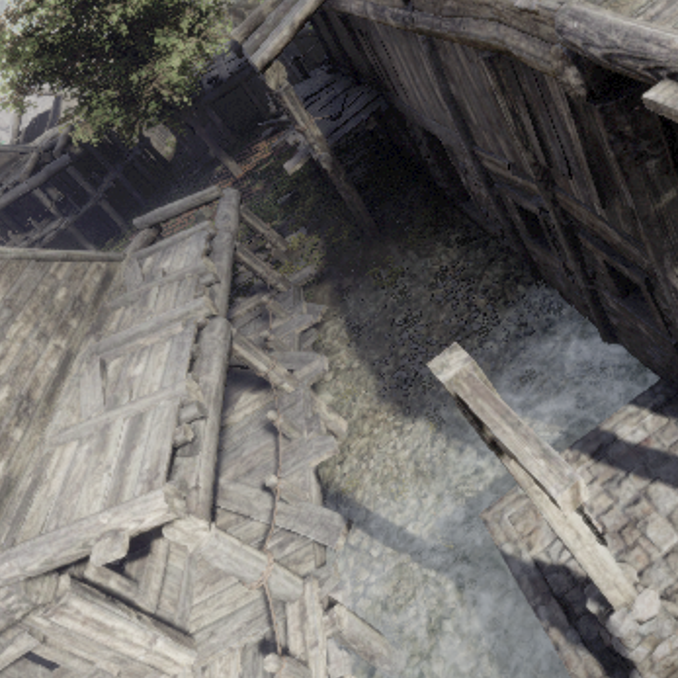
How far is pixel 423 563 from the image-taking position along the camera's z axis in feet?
36.5

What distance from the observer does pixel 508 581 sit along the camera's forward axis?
10011 mm

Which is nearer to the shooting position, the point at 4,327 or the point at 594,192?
the point at 594,192

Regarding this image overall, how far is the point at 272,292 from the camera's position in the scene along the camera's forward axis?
1682cm

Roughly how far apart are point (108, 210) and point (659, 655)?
31307mm

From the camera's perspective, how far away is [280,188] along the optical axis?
22.7 m

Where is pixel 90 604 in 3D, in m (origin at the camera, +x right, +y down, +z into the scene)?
(-3.21, 3.42, 9.05)

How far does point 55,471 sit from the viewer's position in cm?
989

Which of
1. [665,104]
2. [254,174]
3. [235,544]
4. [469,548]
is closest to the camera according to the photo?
[665,104]

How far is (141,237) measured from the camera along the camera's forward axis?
671 inches

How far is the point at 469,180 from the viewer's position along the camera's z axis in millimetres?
12233

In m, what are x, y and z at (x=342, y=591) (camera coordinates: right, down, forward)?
(0.13, 4.30, 11.53)

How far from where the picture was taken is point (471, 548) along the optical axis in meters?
10.7

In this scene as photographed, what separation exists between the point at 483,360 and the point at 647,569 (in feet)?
19.0

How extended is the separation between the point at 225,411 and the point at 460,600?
615 centimetres

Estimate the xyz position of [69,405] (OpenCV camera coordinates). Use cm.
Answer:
(-442, 102, 1104)

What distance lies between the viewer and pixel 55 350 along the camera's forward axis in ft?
39.3

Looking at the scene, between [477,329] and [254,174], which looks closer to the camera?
[477,329]

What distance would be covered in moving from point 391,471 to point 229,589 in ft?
12.2

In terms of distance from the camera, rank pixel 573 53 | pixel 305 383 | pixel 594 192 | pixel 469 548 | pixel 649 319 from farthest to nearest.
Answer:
pixel 305 383, pixel 469 548, pixel 649 319, pixel 594 192, pixel 573 53

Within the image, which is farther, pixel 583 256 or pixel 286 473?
pixel 286 473

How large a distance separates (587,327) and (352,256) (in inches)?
268

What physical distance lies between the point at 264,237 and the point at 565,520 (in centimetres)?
1415
